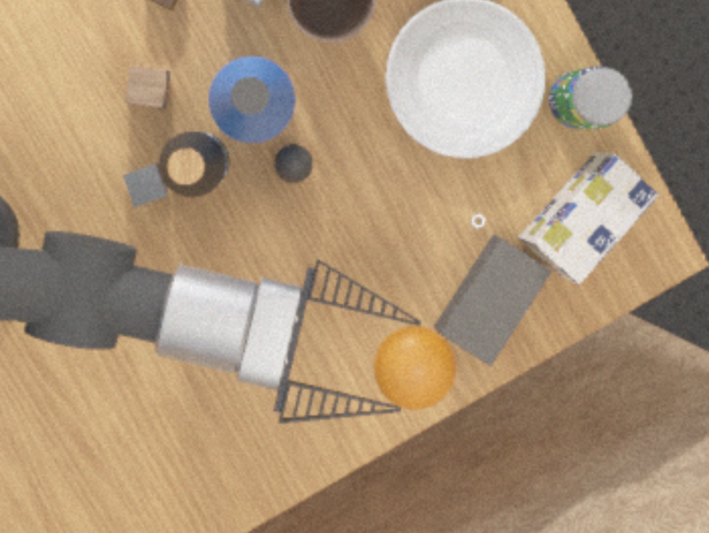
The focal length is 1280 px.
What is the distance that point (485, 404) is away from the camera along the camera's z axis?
1924 mm

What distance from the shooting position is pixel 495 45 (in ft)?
4.274

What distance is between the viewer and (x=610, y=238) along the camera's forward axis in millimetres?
1256

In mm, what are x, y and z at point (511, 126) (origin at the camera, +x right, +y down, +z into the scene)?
(161, -142, 1300)

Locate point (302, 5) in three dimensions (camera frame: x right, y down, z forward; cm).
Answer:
(-5.3, -26.6, 128.7)

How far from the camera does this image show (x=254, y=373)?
40.23 inches

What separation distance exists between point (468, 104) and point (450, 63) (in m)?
0.046

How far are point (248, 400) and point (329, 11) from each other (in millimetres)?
405

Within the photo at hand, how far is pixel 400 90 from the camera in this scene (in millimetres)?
1289

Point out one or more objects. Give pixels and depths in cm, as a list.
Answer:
- bottle [193, 163]: 107.0 cm
- jar [590, 98]: 120.7 cm

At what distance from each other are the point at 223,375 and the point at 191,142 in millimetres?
291

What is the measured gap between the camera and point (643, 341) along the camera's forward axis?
1.797m

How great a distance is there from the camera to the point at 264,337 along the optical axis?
1021 mm

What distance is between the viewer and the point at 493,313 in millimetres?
1285
